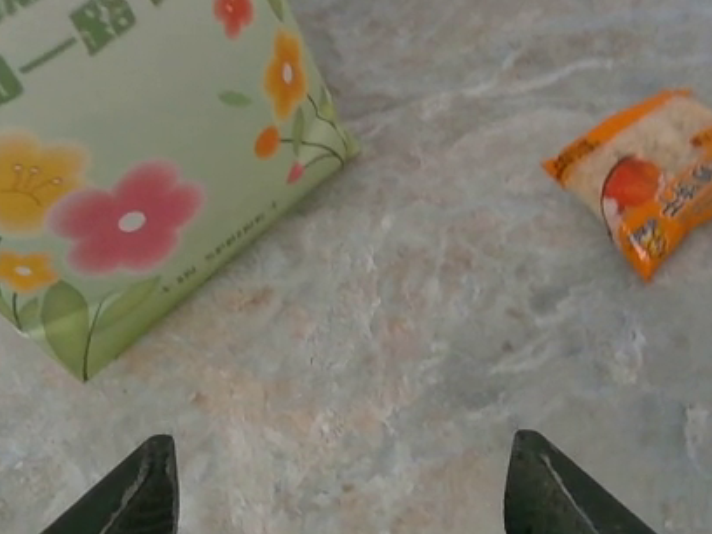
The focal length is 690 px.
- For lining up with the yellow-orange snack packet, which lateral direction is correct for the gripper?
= right
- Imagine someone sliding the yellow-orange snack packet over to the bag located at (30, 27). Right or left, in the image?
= left
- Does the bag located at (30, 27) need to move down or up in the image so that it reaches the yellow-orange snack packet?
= down
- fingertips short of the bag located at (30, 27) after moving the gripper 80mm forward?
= yes
